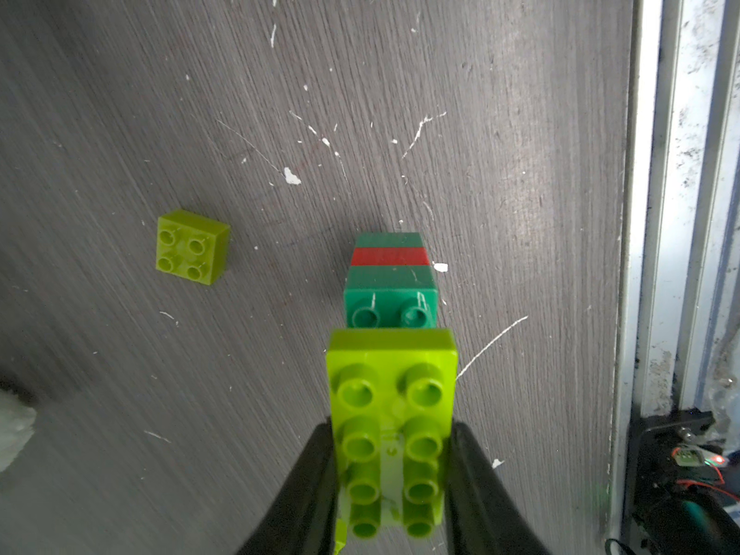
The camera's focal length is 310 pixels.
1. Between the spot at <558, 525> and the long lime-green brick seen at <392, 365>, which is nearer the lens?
The long lime-green brick seen at <392, 365> is the nearer one.
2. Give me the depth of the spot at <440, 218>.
0.187 m from the camera.
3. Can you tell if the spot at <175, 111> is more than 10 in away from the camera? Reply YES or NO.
NO
